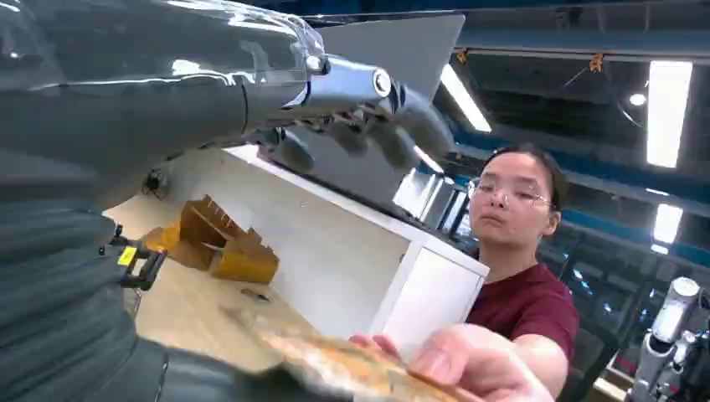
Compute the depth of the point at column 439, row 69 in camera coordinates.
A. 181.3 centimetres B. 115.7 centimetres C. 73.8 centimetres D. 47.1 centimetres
D.
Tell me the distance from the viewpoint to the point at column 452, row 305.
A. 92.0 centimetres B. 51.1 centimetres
B.
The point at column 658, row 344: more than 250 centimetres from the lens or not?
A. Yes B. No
B.
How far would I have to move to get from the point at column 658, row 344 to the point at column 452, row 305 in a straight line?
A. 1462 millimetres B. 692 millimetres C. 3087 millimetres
A.
